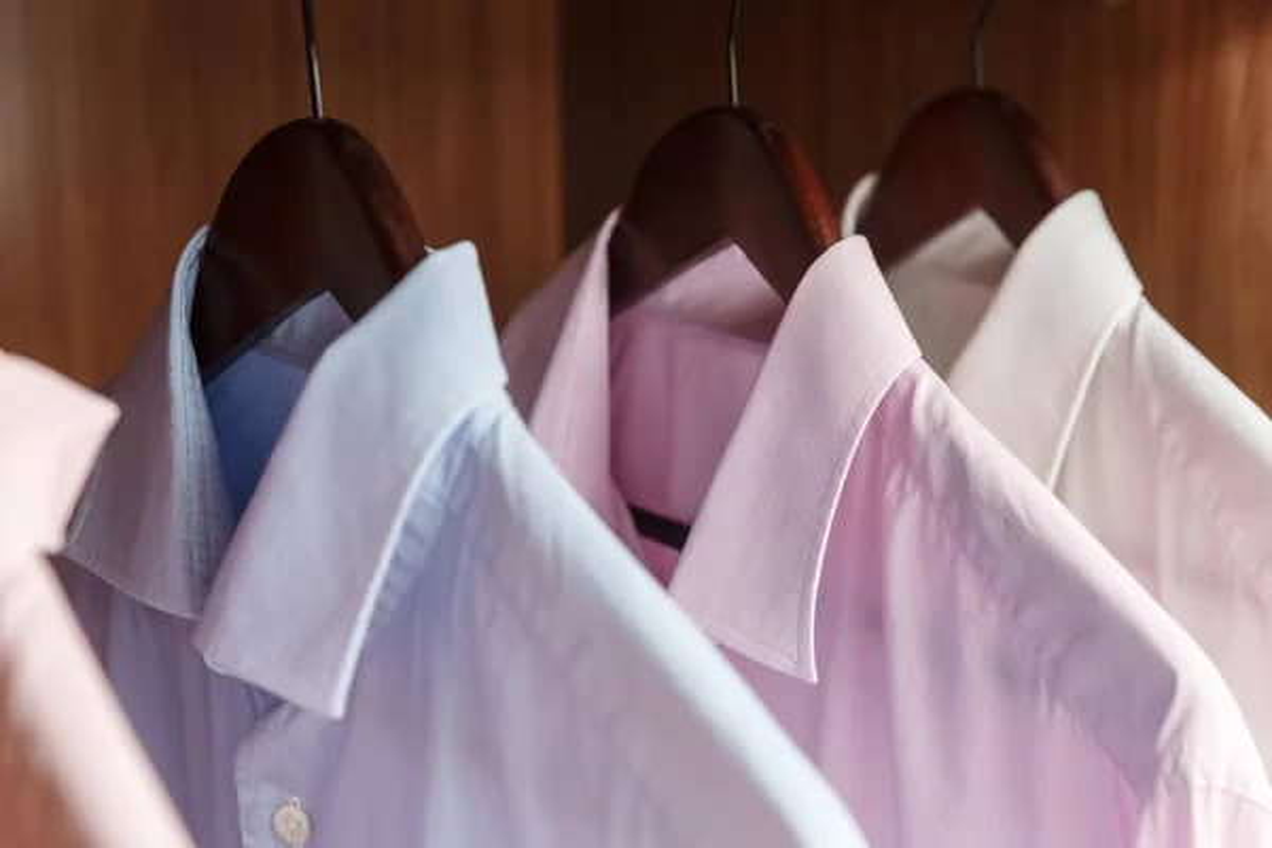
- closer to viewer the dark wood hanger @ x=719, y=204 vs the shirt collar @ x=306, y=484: The shirt collar
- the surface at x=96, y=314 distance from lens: 51.2 inches
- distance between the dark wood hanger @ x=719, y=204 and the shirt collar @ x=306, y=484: 12.2 inches
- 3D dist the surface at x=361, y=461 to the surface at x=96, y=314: 15.6 inches
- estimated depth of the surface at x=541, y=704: 36.3 inches
